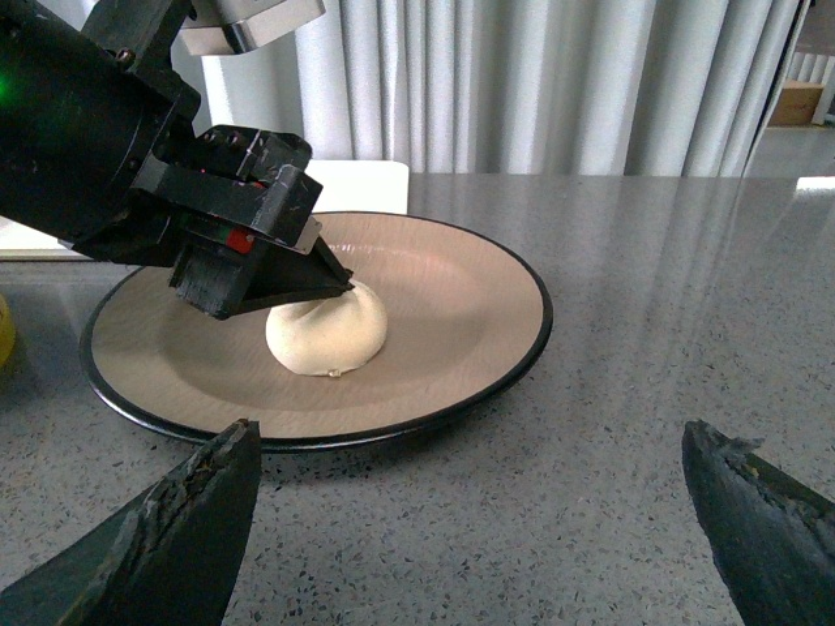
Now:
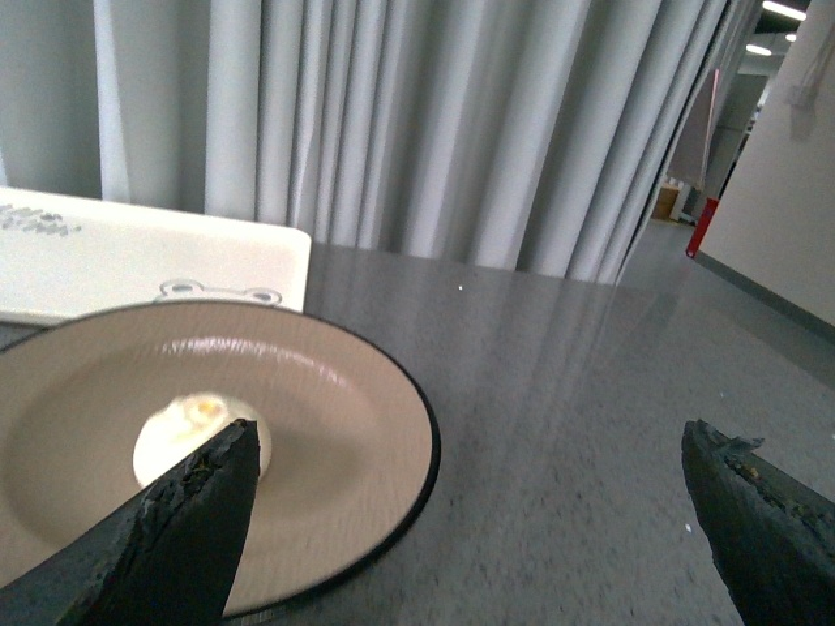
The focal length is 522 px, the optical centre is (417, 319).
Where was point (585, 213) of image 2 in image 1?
[700, 98]
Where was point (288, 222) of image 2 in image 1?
[385, 156]
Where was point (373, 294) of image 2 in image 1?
[475, 209]
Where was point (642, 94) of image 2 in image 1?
out of view
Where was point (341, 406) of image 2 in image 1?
[450, 290]
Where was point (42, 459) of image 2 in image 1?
[193, 344]
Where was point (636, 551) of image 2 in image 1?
[781, 413]
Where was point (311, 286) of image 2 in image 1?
[413, 208]
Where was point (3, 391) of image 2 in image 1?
[156, 291]
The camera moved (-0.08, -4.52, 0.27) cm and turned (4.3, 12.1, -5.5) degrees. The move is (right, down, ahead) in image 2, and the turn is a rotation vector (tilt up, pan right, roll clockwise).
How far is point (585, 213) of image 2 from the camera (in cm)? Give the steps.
Match in image 1: (700, 98)
Lens distortion: small
Without the rotation = (700, 98) rotated by (-4.3, -12.1, 5.5) degrees = (581, 179)
Disparity in y = 179 − 213 = -34 px
Pixels from centre = 179 − 319 = -140 px
Depth = (focal length × move down − pixels from centre × move ahead) ÷ disparity = (522 × (-4.52) − (-140) × 0.27) ÷ (-34) = (-2359.44 − (-37.8)) ÷ (-34) = -2321.64 ÷ (-34) = 68.3 cm
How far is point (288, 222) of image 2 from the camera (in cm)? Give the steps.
Match in image 1: (385, 156)
Lens distortion: small
Without the rotation = (385, 156) rotated by (-4.3, -12.1, 5.5) degrees = (288, 186)
Disparity in y = 186 − 222 = -36 px
Pixels from centre = 186 − 319 = -133 px
Depth = (focal length × move down − pixels from centre × move ahead) ÷ disparity = (522 × (-4.52) − (-133) × 0.27) ÷ (-36) = (-2359.44 − (-35.91)) ÷ (-36) = -2323.53 ÷ (-36) = 64.5 cm
